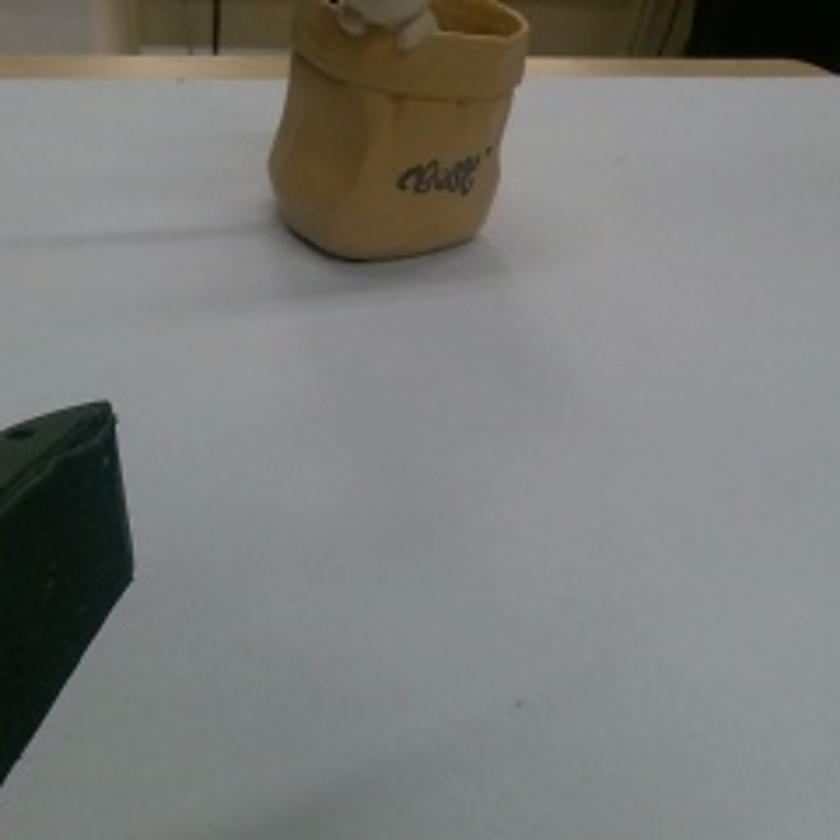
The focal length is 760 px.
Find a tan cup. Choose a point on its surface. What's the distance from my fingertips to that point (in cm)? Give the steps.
Where the fingertips would meet: at (490, 433), depth ≈ 11.2 cm
Tan cup: at (383, 159), depth ≈ 24.2 cm
Forward = object depth - fingertip depth = 24.2 - 11.2 = 13.0 cm
Right of the fingertips ≈ -2.2 cm
Down from the fingertips ≈ -8.5 cm
Distance = √(forward² + right² + down²) = √(13.0² + (-2.2)² + (-8.5)²) = 15.7 cm
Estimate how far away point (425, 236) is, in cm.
26.8
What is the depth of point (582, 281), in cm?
28.6
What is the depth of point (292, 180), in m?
0.259
